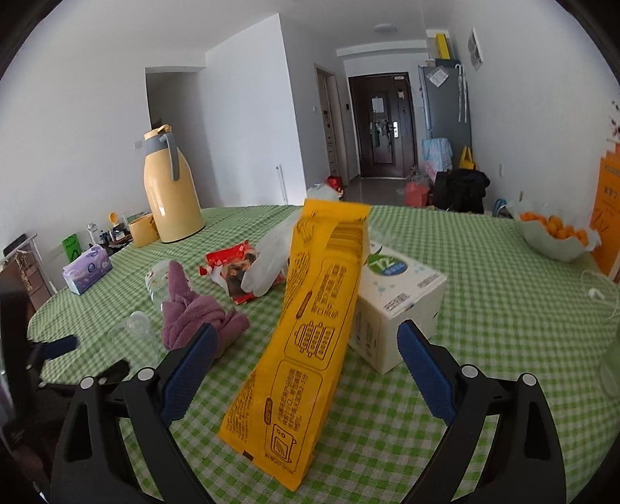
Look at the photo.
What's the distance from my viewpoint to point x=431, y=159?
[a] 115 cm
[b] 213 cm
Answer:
[b]
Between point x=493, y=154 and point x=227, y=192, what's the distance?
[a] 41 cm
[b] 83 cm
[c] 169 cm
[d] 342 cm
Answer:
[d]
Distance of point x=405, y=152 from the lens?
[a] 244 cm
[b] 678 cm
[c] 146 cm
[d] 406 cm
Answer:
[d]
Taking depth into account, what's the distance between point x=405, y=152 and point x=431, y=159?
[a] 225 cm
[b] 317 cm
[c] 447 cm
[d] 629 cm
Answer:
[a]
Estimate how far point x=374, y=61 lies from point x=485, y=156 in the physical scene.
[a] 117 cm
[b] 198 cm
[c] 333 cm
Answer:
[c]
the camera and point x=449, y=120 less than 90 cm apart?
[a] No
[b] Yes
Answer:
[a]
